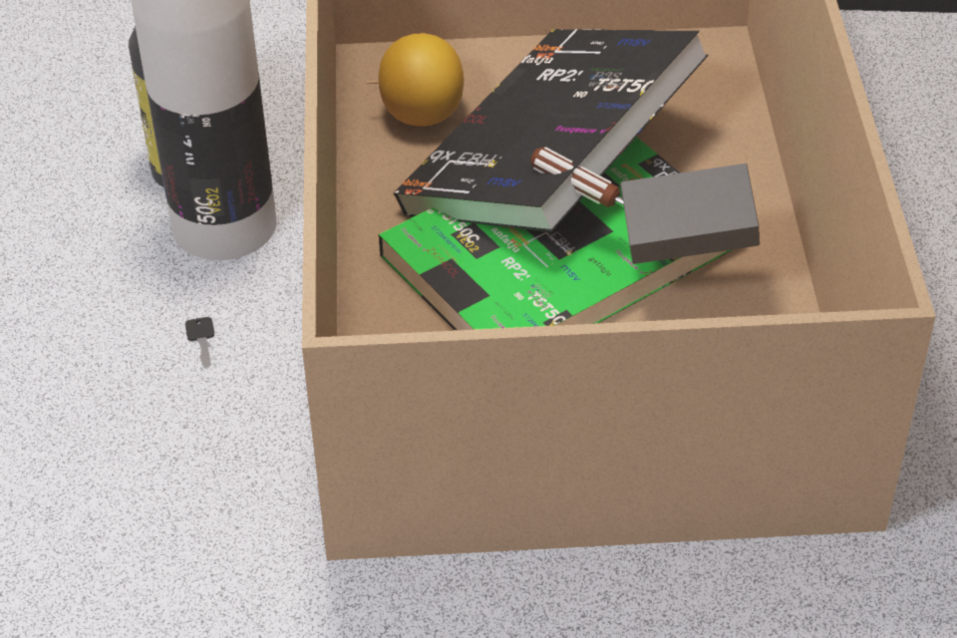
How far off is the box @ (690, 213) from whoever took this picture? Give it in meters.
1.44 metres
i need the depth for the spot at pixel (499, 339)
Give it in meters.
1.18 metres
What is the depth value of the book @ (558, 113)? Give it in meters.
1.56 metres
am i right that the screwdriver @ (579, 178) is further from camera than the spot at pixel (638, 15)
no
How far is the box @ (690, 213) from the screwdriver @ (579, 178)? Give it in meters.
0.10 metres
